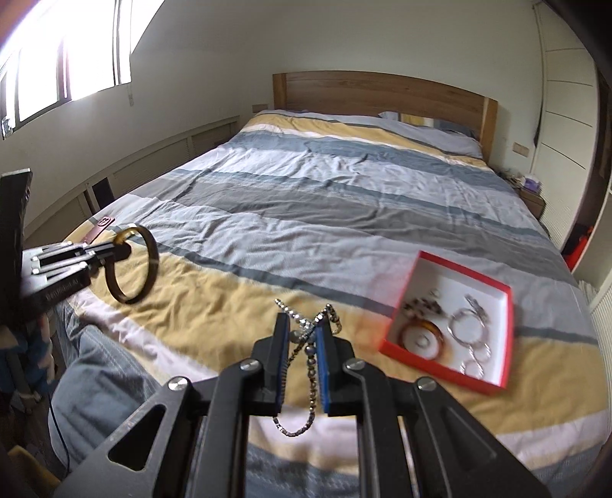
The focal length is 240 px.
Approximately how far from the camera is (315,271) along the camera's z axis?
0.421 m

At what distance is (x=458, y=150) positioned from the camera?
45.87 inches

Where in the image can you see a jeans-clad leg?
(96, 383)

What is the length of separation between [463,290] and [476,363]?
0.149 m

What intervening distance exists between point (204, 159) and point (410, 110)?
1497 mm

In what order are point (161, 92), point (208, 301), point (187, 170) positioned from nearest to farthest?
point (208, 301) < point (187, 170) < point (161, 92)

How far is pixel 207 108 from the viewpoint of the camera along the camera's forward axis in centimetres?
161.4

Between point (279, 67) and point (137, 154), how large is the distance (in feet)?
4.501

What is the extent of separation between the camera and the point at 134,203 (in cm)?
68.5

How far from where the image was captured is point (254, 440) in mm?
203

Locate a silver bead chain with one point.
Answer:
(311, 377)

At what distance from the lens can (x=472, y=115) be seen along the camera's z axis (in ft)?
3.890

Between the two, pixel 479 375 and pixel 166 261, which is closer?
pixel 479 375

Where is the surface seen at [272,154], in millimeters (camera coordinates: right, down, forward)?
(-140, -481, 1015)

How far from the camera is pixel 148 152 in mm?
1268

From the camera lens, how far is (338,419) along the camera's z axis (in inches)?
8.98

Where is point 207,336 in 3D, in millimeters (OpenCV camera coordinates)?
(-138, 112, 305)

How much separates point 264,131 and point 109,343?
144.3 cm

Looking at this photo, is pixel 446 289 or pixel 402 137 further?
pixel 402 137

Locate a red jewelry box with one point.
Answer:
(501,337)
